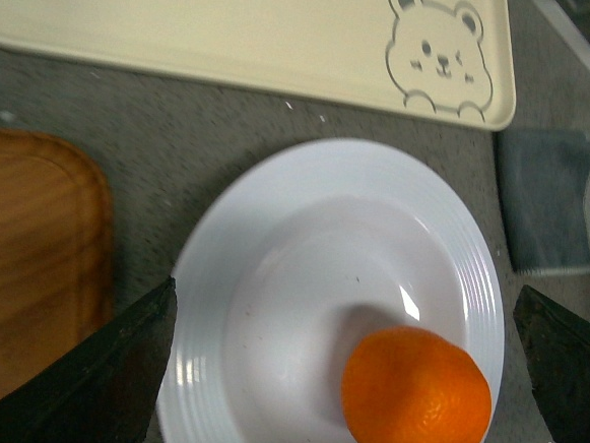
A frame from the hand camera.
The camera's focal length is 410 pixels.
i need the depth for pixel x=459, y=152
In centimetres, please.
32.1 centimetres
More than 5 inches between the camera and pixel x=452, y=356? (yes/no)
yes
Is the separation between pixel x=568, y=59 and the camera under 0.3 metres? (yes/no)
no
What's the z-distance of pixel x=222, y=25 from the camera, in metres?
0.240 metres
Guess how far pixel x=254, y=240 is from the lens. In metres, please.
0.208 metres
